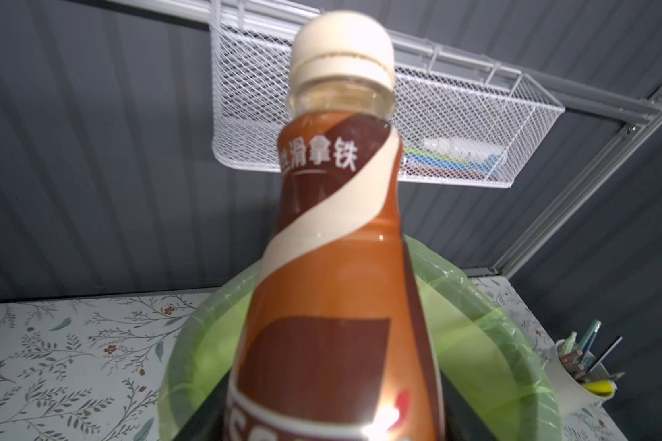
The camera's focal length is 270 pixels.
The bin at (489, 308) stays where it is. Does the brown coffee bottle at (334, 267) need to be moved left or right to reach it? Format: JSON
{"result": "right"}

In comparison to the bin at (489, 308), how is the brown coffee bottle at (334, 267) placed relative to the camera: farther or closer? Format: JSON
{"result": "closer"}

